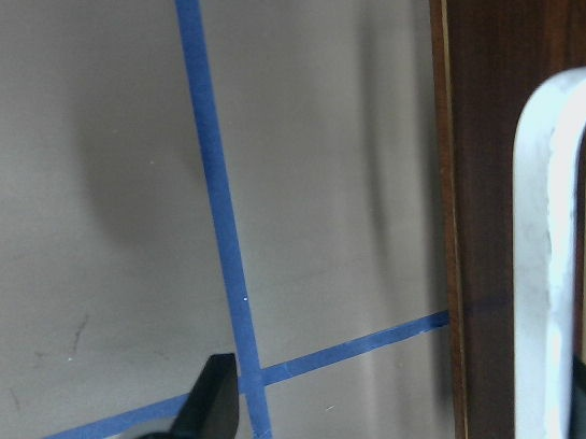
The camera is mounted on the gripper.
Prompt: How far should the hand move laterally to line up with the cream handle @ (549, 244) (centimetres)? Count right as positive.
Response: 3.9

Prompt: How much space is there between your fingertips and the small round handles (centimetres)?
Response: Small round handles not visible.

